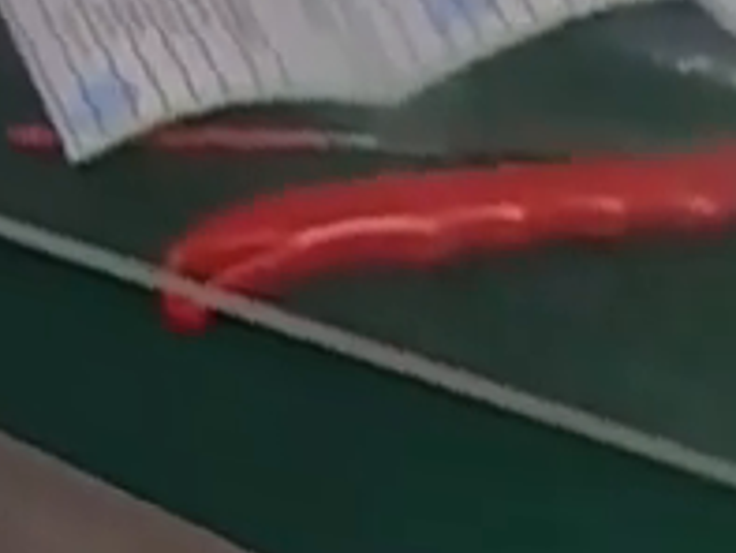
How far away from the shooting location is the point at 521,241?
0.415 metres

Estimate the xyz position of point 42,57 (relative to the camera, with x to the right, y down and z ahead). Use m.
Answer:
(-0.068, -0.046, 0.461)

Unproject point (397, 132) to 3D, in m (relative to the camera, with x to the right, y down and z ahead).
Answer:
(0.006, -0.029, 0.442)

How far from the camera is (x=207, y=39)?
45.5 cm

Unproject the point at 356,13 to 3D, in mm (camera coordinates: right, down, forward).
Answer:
(-2, -56, 470)

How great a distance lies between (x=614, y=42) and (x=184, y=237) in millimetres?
106

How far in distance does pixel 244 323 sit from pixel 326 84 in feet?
0.238

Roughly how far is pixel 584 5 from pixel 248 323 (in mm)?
116

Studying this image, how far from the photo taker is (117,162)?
16.98 inches

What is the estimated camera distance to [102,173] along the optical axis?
42.9 cm

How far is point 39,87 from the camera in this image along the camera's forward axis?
17.80 inches

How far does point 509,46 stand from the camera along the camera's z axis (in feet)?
1.494

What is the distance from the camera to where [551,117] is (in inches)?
17.68

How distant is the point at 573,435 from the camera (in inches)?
14.55

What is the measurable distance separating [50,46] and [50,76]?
1.2cm

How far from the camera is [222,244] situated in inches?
16.05
